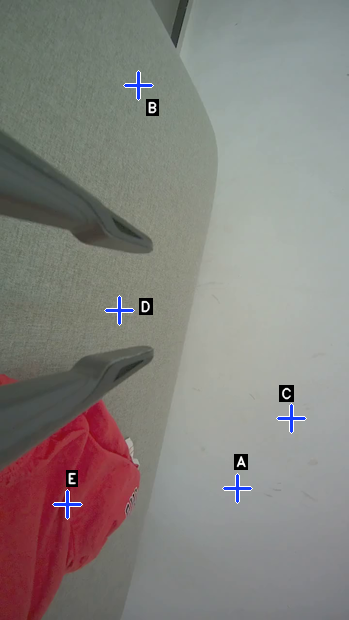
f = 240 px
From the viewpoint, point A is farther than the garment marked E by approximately 11.4 inches.
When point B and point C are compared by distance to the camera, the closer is point B.
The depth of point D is 10.5 inches.
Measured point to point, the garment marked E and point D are 7.4 inches apart.
